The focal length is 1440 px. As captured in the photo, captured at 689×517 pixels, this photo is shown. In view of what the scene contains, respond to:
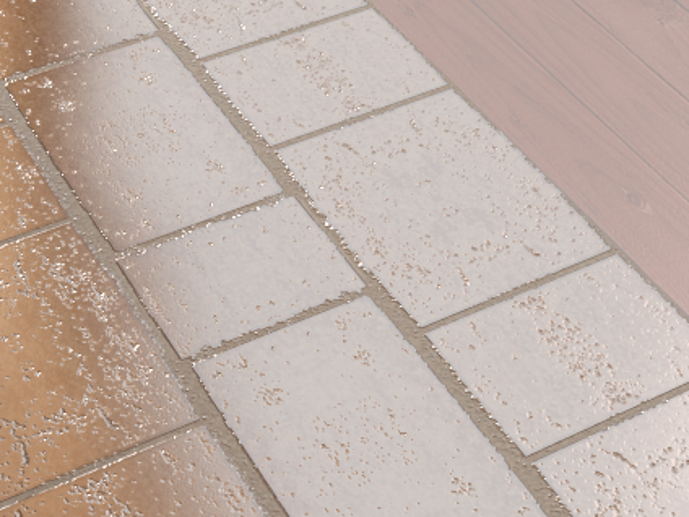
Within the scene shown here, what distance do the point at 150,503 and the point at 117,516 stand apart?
0.05 m

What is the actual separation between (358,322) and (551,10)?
3.27ft

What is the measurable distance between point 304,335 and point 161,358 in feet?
0.80

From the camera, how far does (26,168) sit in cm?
265

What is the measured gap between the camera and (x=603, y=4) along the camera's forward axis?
3.12 meters

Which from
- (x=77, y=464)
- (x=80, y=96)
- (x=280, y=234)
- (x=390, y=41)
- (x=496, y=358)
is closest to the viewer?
(x=77, y=464)

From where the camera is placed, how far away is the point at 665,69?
2.97m

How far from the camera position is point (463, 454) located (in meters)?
2.26

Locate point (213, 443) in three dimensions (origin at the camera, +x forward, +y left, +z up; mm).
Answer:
(2242, 205, -289)

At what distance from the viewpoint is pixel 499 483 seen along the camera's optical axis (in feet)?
7.30

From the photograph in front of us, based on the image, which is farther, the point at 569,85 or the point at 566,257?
the point at 569,85

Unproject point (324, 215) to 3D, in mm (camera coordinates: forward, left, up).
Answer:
(2614, 38, 78)

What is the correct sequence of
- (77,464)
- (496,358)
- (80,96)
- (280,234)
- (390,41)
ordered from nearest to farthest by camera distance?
1. (77,464)
2. (496,358)
3. (280,234)
4. (80,96)
5. (390,41)

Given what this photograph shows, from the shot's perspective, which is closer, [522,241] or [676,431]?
[676,431]

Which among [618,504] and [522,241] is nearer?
[618,504]

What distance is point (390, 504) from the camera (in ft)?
7.17

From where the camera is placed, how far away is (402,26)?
302 cm

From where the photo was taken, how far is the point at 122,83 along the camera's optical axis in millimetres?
2841

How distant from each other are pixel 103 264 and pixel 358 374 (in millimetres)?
497

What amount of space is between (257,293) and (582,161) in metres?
0.70

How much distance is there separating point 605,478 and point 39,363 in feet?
3.01

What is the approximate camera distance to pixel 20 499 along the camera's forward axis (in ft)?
7.03

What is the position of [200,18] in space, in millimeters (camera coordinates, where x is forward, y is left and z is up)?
(3005, 301, 501)
